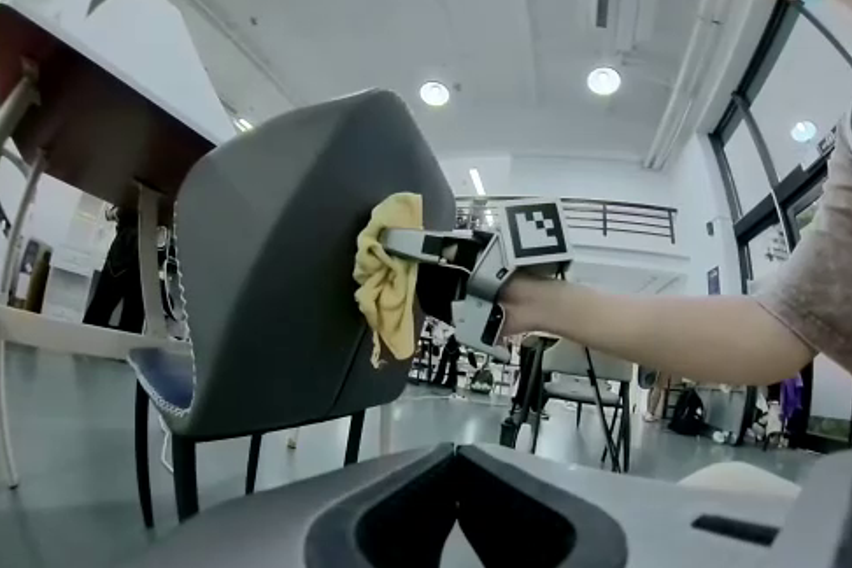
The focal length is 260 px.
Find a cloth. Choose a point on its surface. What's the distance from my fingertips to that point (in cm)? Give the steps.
Where the fingertips would meet: at (474, 440), depth ≈ 11.0 cm
Cloth: at (391, 279), depth ≈ 28.5 cm
Forward = object depth - fingertip depth = 28.5 - 11.0 = 17.5 cm
Right of the fingertips ≈ -7.9 cm
Down from the fingertips ≈ -9.8 cm
Distance = √(forward² + right² + down²) = √(17.5² + (-7.9)² + (-9.8)²) = 21.6 cm
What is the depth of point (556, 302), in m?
0.25
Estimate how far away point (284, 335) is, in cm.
23.8
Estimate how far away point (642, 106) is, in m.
3.71
